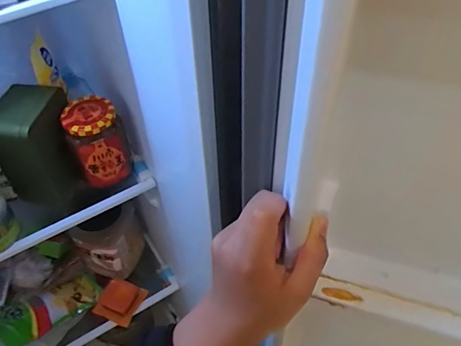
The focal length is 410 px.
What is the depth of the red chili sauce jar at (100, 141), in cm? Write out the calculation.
Edge pixels: (80, 98), (115, 184)
True size ≈ 12.1 cm
Size in pixels = √((115 − 80)² + (184 − 98)²) = 93 px
Depth = focal length × true size / size in pixels = 410 × 12.1 / 93 = 53.3 cm
